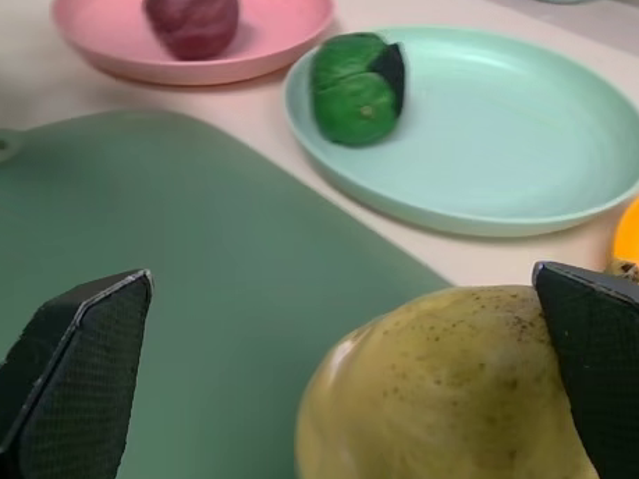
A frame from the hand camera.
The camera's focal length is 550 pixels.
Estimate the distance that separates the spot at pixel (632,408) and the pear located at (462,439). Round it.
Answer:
approximately 0.03 m
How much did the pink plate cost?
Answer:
Can't tell from the photo.
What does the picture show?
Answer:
A close-up from a gripper shows a speckled yellow-green fruit by its jaws, a dark green mat or board, a mint plate holding a green object, and a pink plate holding a dark red object.
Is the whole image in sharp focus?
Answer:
No, the image is somewhat soft, and the background is blurry.
